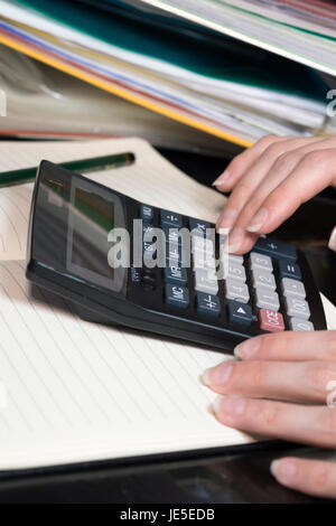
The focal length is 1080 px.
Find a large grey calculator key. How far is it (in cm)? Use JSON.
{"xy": [276, 249], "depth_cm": 57.5}
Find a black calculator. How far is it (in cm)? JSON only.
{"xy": [168, 284], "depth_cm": 51.1}
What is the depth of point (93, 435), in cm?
44.1
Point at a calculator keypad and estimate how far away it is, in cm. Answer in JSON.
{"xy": [236, 283], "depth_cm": 53.2}
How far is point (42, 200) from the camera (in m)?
0.513
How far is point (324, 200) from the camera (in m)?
0.690
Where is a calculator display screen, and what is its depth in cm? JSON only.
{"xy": [93, 234], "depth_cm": 51.8}
